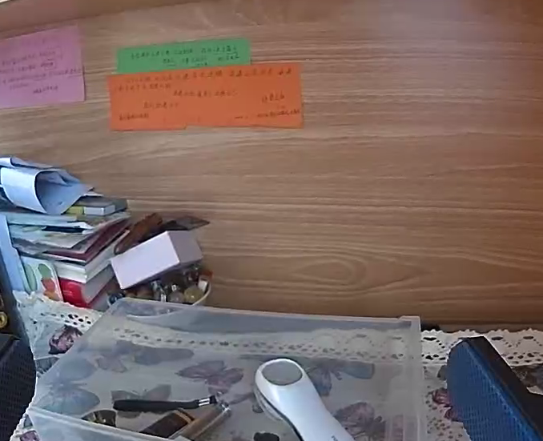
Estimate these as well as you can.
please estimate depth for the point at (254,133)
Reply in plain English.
The camera is separated from the point at (254,133) by 478 mm.
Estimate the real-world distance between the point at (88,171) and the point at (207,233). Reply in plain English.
Measured in 3D, the distance from the point at (88,171) to the point at (207,233) is 155 mm.
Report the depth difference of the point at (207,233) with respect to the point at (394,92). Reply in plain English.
Relative to the camera, the point at (207,233) is deeper than the point at (394,92) by 89 mm.
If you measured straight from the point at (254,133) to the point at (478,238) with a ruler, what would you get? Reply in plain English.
Measured point to point, the point at (254,133) and the point at (478,238) are 247 mm apart.
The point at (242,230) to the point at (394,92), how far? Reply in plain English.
The 3D distance between the point at (242,230) and the point at (394,92) comes to 208 mm.
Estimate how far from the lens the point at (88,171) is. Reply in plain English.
The camera depth at the point at (88,171) is 532 mm.
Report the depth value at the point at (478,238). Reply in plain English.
The distance between the lens and the point at (478,238) is 465 mm.
